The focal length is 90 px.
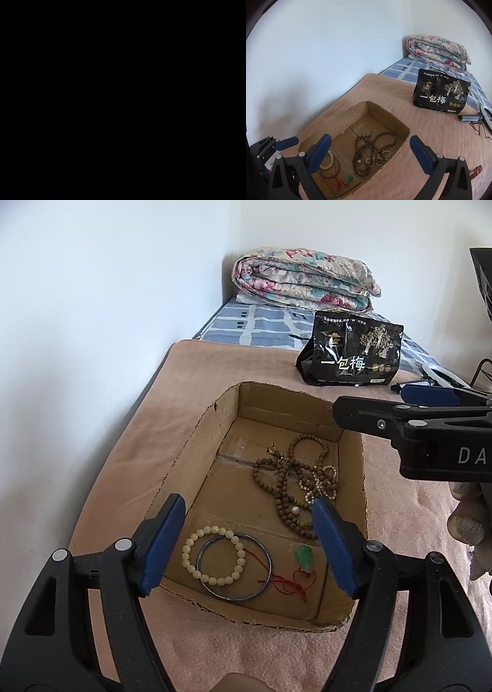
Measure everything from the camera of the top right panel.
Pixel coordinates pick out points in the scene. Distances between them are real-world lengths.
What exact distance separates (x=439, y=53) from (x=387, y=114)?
93.8 centimetres

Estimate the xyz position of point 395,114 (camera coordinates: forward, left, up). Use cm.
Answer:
(32.5, -9.0, -2.5)

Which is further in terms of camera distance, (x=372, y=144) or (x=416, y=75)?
(x=416, y=75)

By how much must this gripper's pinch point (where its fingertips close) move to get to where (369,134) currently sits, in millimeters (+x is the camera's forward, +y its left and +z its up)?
(134, 3, -44)

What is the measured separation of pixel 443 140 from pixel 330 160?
34.6 centimetres

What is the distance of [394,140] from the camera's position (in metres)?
0.245

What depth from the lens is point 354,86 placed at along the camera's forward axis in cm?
48.9

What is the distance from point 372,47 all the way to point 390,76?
216 mm

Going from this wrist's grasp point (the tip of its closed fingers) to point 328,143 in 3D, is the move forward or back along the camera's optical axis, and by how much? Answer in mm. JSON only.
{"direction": "back", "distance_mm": 30}

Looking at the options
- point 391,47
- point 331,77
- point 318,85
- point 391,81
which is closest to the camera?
point 318,85

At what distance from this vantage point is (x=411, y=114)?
31.6 centimetres

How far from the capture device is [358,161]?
0.690 feet

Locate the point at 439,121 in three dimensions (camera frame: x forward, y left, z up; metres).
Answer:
(0.271, -0.253, -0.054)

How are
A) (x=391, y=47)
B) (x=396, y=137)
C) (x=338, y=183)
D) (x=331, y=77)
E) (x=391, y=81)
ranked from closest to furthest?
(x=338, y=183) < (x=396, y=137) < (x=331, y=77) < (x=391, y=81) < (x=391, y=47)

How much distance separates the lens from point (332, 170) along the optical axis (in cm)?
19.3

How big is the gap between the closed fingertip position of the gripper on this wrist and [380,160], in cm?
12.8

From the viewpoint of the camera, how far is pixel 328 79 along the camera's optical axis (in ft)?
1.164

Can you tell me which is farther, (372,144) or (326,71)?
(326,71)

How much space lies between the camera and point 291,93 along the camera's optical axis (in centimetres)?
24.1

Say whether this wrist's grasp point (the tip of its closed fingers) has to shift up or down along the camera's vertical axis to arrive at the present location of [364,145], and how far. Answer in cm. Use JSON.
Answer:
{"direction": "down", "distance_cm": 6.6}

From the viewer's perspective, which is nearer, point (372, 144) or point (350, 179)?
point (350, 179)

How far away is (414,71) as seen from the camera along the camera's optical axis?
0.608 metres

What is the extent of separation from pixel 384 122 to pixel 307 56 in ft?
1.124

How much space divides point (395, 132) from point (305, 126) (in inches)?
13.80

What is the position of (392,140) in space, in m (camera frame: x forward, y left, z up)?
(0.246, -0.063, -0.094)

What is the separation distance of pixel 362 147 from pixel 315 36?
39.7cm

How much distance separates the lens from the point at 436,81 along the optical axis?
255 millimetres
